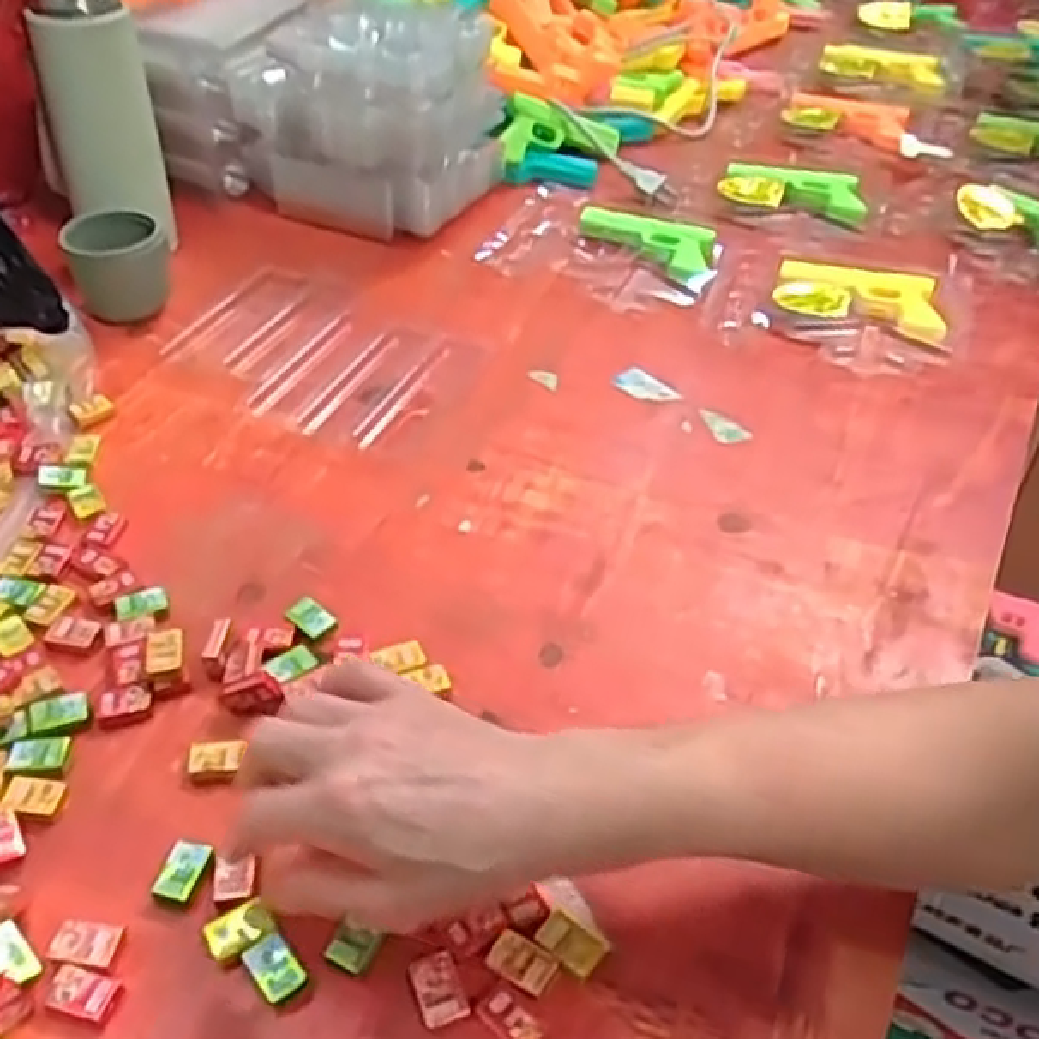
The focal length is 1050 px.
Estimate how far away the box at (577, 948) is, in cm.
41.7
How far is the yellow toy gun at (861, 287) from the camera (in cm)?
75.5
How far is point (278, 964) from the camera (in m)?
0.407
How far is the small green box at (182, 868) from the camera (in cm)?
43.9
